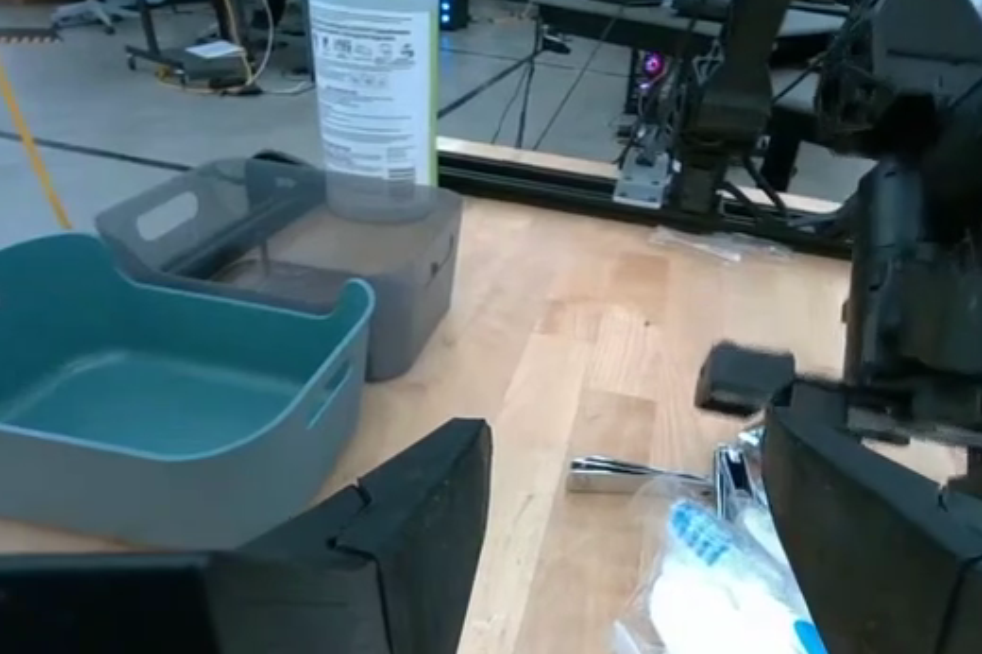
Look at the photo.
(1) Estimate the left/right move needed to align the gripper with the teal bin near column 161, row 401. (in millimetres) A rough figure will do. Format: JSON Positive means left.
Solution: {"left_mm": 241}
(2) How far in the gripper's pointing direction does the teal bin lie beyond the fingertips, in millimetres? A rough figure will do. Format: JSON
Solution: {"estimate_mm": 210}
